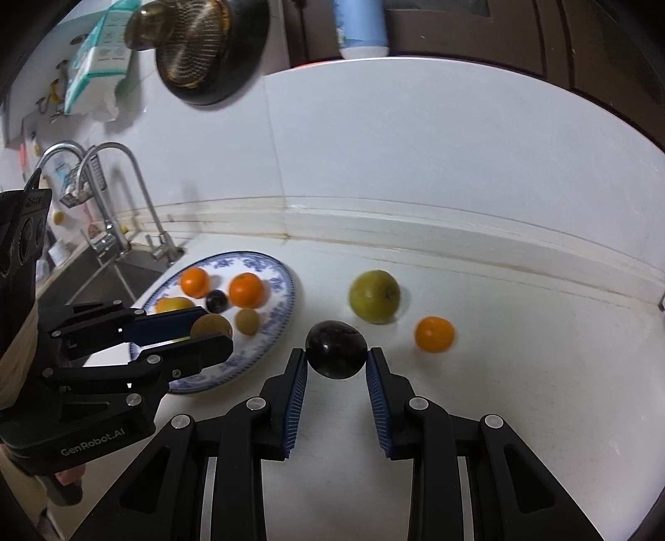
The distance between the lens and the dark plum at pixel (336,348) is 11 cm.
Ranking the white counter at pixel (499,395) and the faucet at pixel (146,193) by depth, the farther comes out as the faucet.
From the camera's viewpoint, the closer of the surface at (334,402) and the surface at (244,239) is the surface at (334,402).
The camera's distance to the surface at (498,285) is greater than its distance to the surface at (283,470) by 12 cm.
Looking through the camera, the surface at (530,333) is about 21 cm away.
